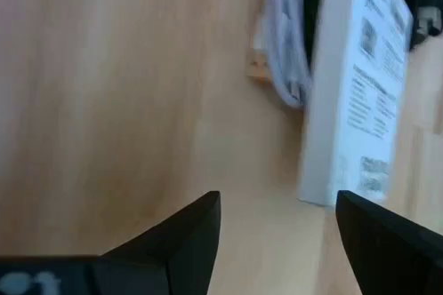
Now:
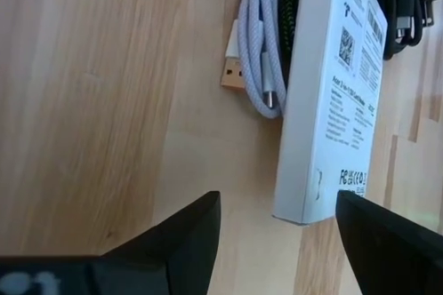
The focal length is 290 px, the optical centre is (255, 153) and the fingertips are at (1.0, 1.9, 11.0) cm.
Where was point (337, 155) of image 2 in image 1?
[359, 143]
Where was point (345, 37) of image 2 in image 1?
[367, 28]
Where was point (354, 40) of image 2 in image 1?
[376, 31]
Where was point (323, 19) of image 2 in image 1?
[345, 10]
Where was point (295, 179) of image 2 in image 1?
[319, 164]
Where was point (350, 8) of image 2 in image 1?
out of view
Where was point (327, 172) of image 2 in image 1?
[350, 159]
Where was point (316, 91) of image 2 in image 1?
[338, 80]
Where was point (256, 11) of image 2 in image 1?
[281, 5]
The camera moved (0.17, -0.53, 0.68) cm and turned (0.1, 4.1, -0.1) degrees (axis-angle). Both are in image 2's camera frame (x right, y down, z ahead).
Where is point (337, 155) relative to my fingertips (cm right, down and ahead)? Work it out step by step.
In image 1: (359, 143)
Lens distortion: small
Without the rotation = (359, 143) rotated by (-0.1, -4.1, 0.1) degrees = (336, 144)
Shift in y = 144 - 155 = -11 px
Pixels from centre = 144 - 153 = -9 px
Depth = (focal length × move down - pixels from centre × move ahead) / shift = (290 × (-0.53) - (-9) × 0.68) / (-11) = (-153.7 - (-6.12)) / (-11) = -147.58 / (-11) = 13.4 cm
Right of the camera = (x - centre x) × depth / focal length = (337 - 255) × 13.4 / 290 = 3.8 cm
Down from the camera = (y - centre y) × depth / focal length = (155 - 153) × 13.4 / 290 = 0.1 cm
Offset = (right, down, depth) - fingertips = (3.8, 0.1, 13.4) - (1.0, 1.9, 11.0) = (2.8, -1.8, 2.4) cm
Between the fingers? no
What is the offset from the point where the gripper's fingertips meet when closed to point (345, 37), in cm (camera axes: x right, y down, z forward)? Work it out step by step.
In image 1: (367, 28)
Lens distortion: small
Without the rotation = (367, 28) rotated by (-0.1, -4.1, 0.1) degrees = (344, 32)
Shift in y = 32 - 37 = -5 px, too small to triangulate
Depth by eye ≈ 12.1 cm
Right of the camera = (x - centre x) × depth / focal length = (345 - 255) × 12.1 / 290 = 3.8 cm
Down from the camera = (y - centre y) × depth / focal length = (37 - 153) × 12.1 / 290 = -4.8 cm
Offset = (right, down, depth) - fingertips = (3.8, -4.8, 12.1) - (1.0, 1.9, 11.0) = (2.8, -6.7, 1.1) cm
Between the fingers? no
